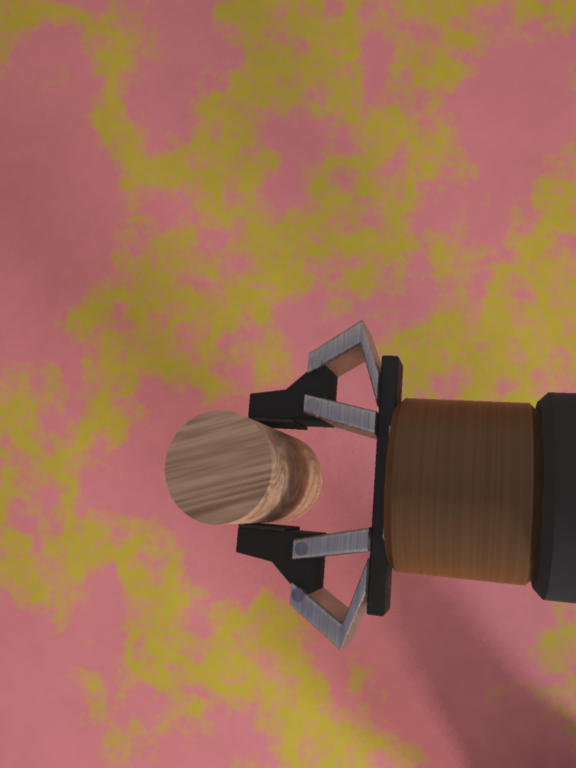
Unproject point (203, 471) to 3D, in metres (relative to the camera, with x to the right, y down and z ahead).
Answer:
(-0.027, 0.028, 0.225)

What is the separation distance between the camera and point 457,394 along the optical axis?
1.692 feet

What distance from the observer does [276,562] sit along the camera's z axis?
0.24 m

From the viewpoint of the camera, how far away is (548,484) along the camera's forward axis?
8.00 inches

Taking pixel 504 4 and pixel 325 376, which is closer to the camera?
pixel 325 376

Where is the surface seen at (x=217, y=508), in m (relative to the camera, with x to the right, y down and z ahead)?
(-0.022, 0.039, 0.222)

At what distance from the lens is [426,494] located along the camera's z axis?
214mm

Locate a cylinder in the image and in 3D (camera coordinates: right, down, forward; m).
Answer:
(240, 471), at (-0.015, 0.028, 0.222)

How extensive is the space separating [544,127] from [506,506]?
40.7cm

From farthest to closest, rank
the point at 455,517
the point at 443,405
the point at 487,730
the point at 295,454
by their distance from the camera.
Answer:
the point at 487,730, the point at 295,454, the point at 443,405, the point at 455,517

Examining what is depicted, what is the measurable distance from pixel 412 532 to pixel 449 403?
45 millimetres

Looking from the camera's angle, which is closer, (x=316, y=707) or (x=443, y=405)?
(x=443, y=405)

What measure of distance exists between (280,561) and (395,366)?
0.08 m

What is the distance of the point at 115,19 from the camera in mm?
534

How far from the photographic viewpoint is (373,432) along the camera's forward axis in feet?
0.78

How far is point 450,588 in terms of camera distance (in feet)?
1.67

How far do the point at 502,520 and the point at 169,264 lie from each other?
37.5cm

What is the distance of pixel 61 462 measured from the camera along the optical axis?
521 mm
